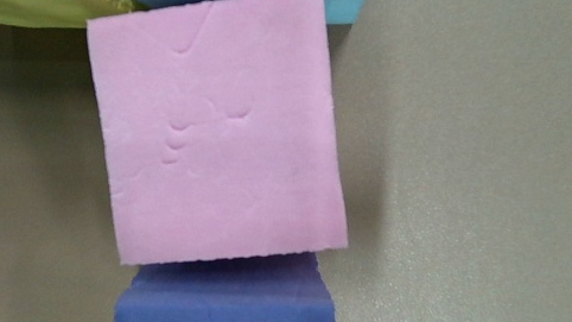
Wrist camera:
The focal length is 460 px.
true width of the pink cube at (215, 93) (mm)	56
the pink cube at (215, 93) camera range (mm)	110
